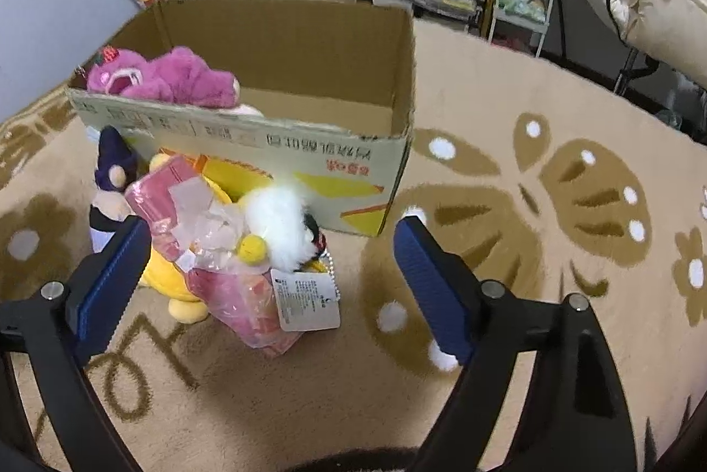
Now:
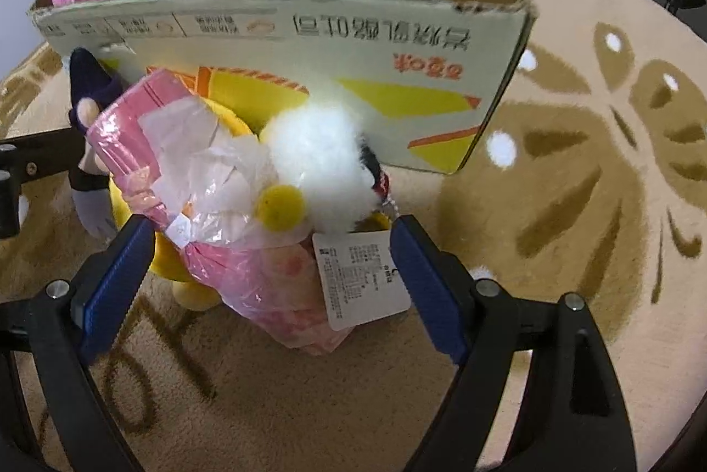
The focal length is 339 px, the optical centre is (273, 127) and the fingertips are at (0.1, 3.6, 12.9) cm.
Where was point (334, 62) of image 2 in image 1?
[290, 162]
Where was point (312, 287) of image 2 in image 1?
[270, 304]
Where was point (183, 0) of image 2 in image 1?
[198, 115]
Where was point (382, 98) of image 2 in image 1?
[320, 185]
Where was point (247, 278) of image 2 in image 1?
[228, 293]
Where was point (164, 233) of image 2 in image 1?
[174, 263]
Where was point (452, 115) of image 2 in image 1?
[367, 196]
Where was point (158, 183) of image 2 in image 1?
[175, 229]
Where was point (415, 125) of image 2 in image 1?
[343, 202]
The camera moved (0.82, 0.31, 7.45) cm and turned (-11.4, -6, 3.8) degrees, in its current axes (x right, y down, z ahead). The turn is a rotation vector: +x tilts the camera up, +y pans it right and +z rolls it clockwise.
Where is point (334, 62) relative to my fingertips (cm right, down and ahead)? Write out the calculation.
Same point in image 1: (290, 162)
Lens distortion: small
Without the rotation = (290, 162) rotated by (11.4, 6, -3.8) degrees = (326, 92)
Disparity in y = 92 - 62 = 30 px
Pixels from centre = 92 - 127 = -35 px
Depth = (focal length × move down - pixels from centre × move ahead) / disparity = (339 × 0.31 - (-35) × 7.45) / 30 = (105.09 - (-260.75)) / 30 = 365.84 / 30 = 12.2 cm
Right of the camera = (x - centre x) × depth / focal length = (334 - 273) × 12.2 / 339 = 2.2 cm
Down from the camera = (y - centre y) × depth / focal length = (62 - 127) × 12.2 / 339 = -2.3 cm
From the fingertips = (right, down, depth) - fingertips = (2.2, -2.3, 12.2) - (0.1, 3.6, 12.9) = (2.1, -5.9, -0.7) cm
Is that point where the fingertips would close? no
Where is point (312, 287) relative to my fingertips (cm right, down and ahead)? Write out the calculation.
Same point in image 1: (270, 304)
Lens distortion: too large to triangulate
Estimated depth ≈ 11.9 cm
Right of the camera ≈ 1.5 cm
Down from the camera ≈ 6.1 cm
From the fingertips = (right, down, depth) - fingertips = (1.5, 6.1, 11.9) - (0.1, 3.6, 12.9) = (1.4, 2.5, -1.0) cm
Is that point where the fingertips would close? no
